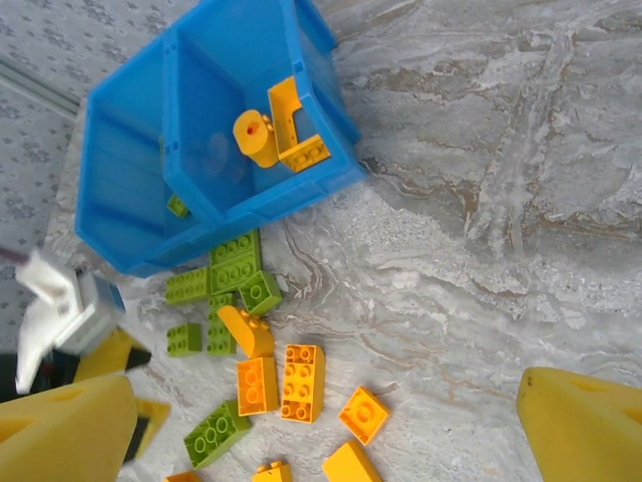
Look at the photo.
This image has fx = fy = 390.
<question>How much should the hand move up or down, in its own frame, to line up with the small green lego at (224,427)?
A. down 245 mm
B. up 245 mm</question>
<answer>A</answer>
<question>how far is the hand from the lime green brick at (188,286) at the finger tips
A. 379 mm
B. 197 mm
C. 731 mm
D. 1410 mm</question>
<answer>A</answer>
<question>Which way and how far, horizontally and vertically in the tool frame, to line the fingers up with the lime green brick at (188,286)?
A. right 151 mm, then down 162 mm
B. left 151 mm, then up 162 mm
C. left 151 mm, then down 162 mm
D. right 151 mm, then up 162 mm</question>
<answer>C</answer>
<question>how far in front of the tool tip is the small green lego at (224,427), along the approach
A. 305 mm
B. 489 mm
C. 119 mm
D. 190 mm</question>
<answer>D</answer>
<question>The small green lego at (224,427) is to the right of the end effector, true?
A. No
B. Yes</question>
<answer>A</answer>
